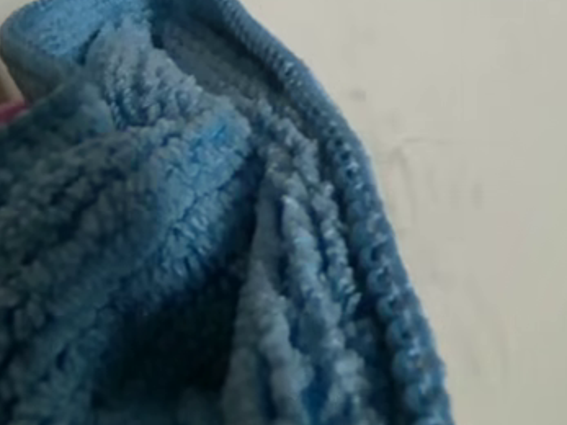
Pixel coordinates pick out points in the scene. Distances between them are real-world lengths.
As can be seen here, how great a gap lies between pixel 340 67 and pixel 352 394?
0.647 ft

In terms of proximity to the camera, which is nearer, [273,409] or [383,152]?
[273,409]

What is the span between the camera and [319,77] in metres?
0.247

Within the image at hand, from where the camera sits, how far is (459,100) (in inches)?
9.56

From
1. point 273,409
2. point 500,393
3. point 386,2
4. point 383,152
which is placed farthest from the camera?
point 500,393

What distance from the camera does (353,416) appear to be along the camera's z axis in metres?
0.068

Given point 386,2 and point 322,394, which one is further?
point 386,2

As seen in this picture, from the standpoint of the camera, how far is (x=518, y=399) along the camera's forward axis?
304 millimetres

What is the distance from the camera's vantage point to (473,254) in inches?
10.70

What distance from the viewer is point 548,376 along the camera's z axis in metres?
0.295

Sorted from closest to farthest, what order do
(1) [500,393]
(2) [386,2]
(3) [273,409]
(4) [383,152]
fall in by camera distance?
(3) [273,409] < (2) [386,2] < (4) [383,152] < (1) [500,393]

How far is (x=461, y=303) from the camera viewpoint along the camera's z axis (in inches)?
11.17

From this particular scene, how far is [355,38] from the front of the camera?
0.238 metres

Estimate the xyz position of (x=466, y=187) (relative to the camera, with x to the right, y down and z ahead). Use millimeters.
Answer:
(90, -13, 259)

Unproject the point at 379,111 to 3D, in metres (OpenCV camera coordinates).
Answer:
(0.046, -0.048, 0.250)

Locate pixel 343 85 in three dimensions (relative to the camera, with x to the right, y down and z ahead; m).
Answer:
(0.029, -0.060, 0.247)

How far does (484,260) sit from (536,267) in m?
0.027

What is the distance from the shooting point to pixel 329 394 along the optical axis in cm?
7.0

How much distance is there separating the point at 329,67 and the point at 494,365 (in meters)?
0.188

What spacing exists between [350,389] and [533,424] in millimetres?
292

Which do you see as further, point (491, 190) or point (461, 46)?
point (491, 190)

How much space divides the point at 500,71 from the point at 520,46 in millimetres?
13

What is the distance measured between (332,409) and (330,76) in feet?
0.654
